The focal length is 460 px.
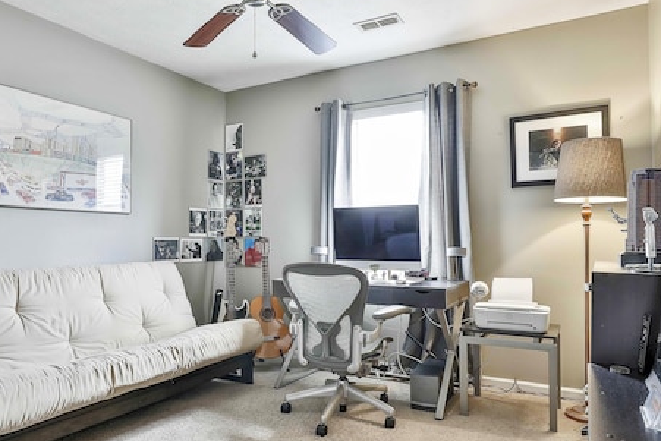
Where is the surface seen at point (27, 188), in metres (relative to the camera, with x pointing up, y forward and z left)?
(0.19, 2.84, 1.88)

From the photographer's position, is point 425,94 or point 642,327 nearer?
point 642,327

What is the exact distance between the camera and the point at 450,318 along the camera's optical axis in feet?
10.3

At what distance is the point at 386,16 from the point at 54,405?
2.83m

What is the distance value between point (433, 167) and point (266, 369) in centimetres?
203

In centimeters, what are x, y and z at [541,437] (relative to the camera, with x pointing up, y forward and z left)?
(-112, 230, -109)

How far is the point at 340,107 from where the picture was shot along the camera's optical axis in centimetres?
376

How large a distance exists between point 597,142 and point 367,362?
1.75 m

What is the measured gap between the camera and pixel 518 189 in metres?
3.18

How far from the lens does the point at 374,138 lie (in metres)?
3.75

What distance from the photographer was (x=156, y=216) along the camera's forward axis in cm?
372

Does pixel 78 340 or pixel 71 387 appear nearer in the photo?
pixel 71 387

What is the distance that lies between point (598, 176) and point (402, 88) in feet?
5.38

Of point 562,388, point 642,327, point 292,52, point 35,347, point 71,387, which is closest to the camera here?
point 642,327

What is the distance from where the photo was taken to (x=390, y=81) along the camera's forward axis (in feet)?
12.1

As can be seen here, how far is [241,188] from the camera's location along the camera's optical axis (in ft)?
14.2

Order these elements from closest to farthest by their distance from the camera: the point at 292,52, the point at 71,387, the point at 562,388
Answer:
the point at 71,387
the point at 562,388
the point at 292,52

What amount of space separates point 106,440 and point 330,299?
4.45 feet

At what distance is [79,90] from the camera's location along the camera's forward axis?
3.20 meters

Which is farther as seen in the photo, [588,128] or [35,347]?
[588,128]

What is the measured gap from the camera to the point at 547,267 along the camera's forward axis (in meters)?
3.04

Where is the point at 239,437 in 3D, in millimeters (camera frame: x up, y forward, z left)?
(-1125, 2288, 470)

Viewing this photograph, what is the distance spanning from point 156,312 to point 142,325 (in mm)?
130
